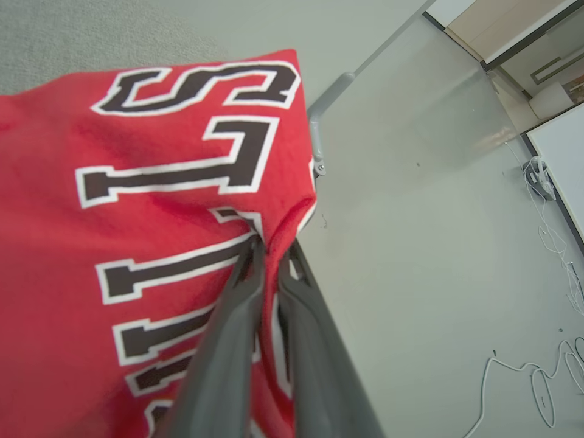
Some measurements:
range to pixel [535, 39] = 3.11 meters
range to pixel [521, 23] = 2.95 meters
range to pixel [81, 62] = 0.19 meters
